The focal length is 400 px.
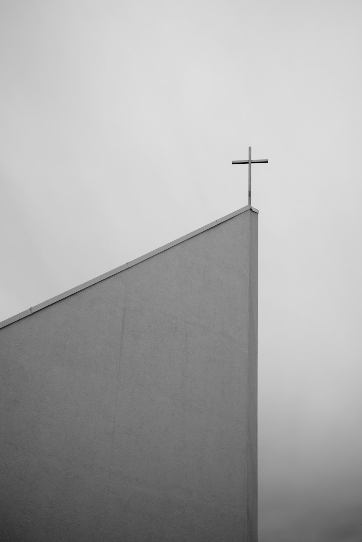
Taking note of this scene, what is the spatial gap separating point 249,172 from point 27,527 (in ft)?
25.1

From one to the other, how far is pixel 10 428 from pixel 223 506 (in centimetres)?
347

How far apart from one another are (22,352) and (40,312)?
2.30 ft

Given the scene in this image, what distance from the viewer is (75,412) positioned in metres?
6.27

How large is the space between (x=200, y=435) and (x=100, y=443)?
5.21 feet

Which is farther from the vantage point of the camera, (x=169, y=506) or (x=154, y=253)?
(x=154, y=253)

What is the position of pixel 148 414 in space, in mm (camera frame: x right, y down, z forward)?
(-530, 2333, 6469)

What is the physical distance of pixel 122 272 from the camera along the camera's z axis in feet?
23.4

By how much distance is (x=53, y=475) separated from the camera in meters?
5.93

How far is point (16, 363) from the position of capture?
20.8 ft

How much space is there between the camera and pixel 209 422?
661 centimetres

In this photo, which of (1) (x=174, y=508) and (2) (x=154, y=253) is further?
(2) (x=154, y=253)

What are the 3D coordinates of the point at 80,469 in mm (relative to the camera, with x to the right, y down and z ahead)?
(-1503, 2986, 6004)

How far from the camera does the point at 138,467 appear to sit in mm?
6168

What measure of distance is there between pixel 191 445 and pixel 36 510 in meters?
2.44

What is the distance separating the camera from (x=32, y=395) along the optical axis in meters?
6.23

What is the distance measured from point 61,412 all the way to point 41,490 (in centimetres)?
109

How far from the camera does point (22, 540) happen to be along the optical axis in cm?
562

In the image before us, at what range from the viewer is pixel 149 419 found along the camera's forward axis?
6453 millimetres

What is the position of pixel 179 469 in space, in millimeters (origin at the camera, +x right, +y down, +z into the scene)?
(-25, 3112, 6258)
